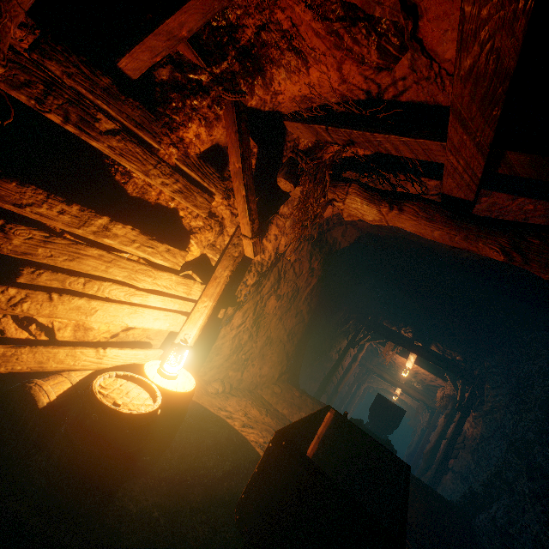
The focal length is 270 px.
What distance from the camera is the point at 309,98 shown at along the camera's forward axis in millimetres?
2691

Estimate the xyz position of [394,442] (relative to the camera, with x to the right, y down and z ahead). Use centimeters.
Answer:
(1167, 1635, 2677)

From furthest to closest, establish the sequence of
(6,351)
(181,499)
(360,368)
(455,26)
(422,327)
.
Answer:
(360,368) > (422,327) > (181,499) > (6,351) > (455,26)

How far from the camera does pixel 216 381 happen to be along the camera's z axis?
18.2ft

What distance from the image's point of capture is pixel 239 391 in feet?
19.7

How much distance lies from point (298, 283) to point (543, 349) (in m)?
5.89

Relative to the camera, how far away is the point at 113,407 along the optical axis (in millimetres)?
2160

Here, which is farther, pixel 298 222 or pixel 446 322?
pixel 446 322

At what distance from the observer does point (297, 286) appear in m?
6.32

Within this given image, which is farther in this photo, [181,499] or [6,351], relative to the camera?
[181,499]

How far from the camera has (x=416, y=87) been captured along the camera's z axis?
86.7 inches

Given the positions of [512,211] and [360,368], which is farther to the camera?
[360,368]

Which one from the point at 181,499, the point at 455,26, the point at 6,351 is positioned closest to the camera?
the point at 455,26

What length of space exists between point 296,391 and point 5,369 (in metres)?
5.32

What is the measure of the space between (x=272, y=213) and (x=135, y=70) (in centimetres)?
215

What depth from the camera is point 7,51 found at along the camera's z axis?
5.40 ft

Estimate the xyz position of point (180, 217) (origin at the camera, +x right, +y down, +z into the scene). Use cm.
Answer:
(-109, -66, 318)

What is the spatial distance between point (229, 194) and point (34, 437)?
296cm

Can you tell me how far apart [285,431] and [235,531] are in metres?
1.71

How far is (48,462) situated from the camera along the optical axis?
2158mm

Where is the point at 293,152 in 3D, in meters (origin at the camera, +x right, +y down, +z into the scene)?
(0.23, -1.45, 3.25)

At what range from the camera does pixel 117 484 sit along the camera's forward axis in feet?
7.50

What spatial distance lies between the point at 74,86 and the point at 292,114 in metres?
1.98
